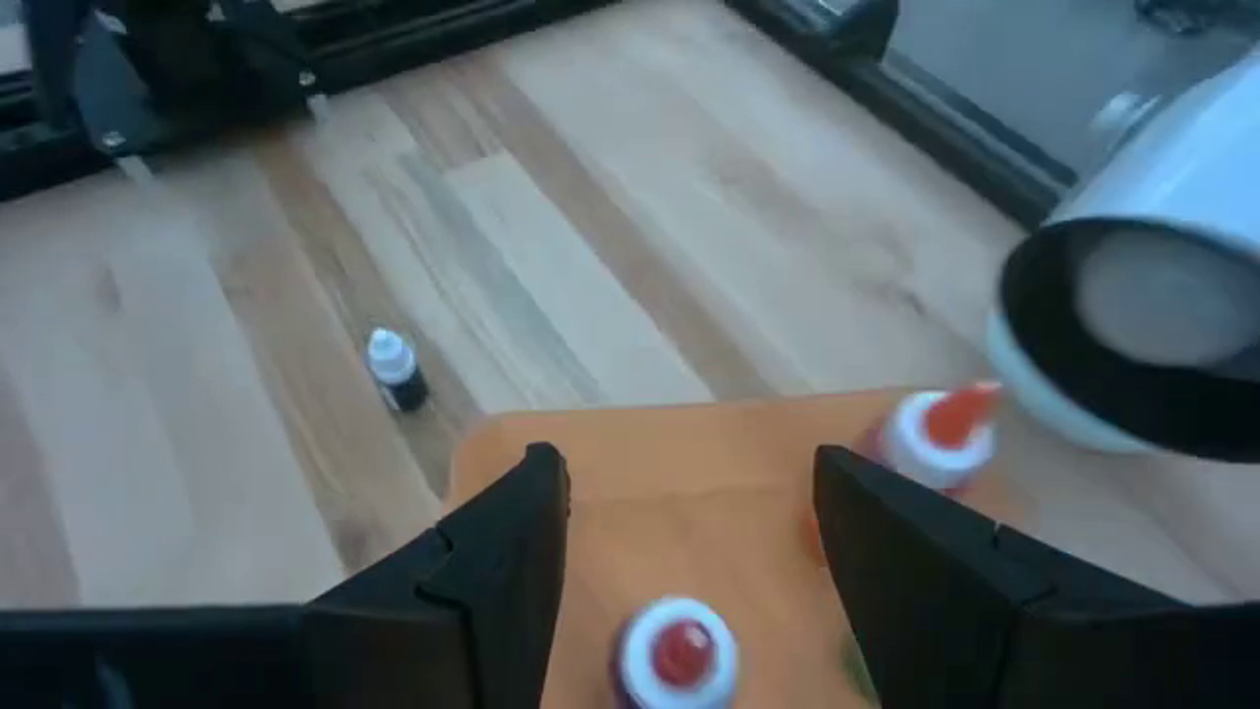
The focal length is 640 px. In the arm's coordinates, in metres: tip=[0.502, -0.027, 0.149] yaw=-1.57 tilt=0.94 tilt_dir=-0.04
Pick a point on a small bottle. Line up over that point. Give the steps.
Small bottle: at (390, 355)
Where the gripper would land: (636, 642)
Error right in the picture ≈ -0.105 m
Error up in the picture ≈ 0.101 m
Picture right, in the arm's axes = (cos(yaw), sin(yaw)) = (cos(-1.57), sin(-1.57)) = (0.001, -1.000)
Picture up, in the arm's axes = (-sin(yaw), cos(yaw)) = (1.000, 0.001)
Move = error right × picture right + error up × picture up = -0.105 × (0.001, -1.000) + 0.101 × (1.000, 0.001) = (0.101, 0.105) m
New position = tip + move = (0.502, -0.027) + (0.101, 0.105) = (0.603, 0.078) m
Distance to move = √(0.101² + 0.105²) = 0.146 m
Lined up already (within 0.02 m)? 0.146 ≥ 0.02, so no
